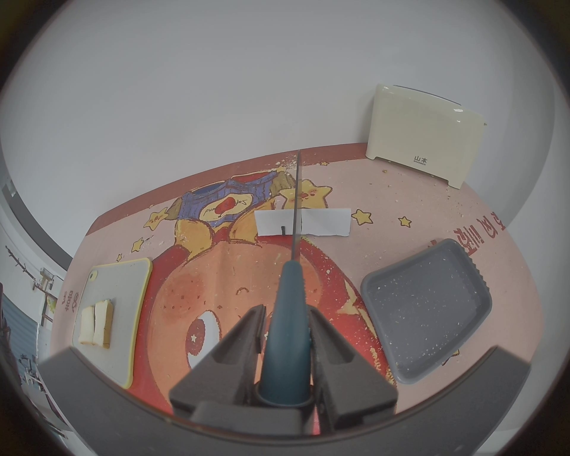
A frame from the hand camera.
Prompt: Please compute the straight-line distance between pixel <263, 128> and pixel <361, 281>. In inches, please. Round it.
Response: The 3D distance between pixel <263, 128> and pixel <361, 281> comes to 14 inches.

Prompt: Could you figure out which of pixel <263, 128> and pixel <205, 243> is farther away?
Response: From the camera's viewpoint, the farther of pixel <263, 128> and pixel <205, 243> is pixel <263, 128>.

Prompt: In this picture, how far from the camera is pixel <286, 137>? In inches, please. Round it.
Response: Looking through the camera, pixel <286, 137> is about 13 inches away.

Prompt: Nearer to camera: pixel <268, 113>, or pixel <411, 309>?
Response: Of pixel <411, 309> and pixel <268, 113>, the one nearer the lens is pixel <411, 309>.

